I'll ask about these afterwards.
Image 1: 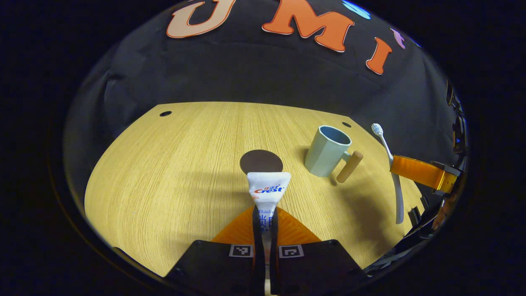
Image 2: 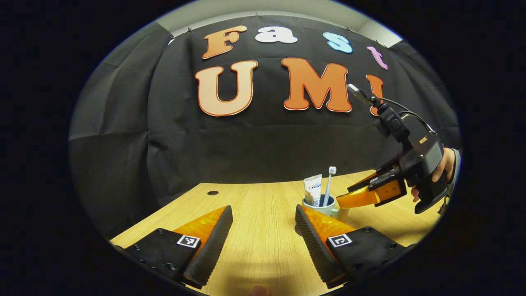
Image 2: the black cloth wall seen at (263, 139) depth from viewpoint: 0.62 m.
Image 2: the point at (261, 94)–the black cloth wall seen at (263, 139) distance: 0.24 m.
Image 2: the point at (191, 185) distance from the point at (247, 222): 0.45 m.
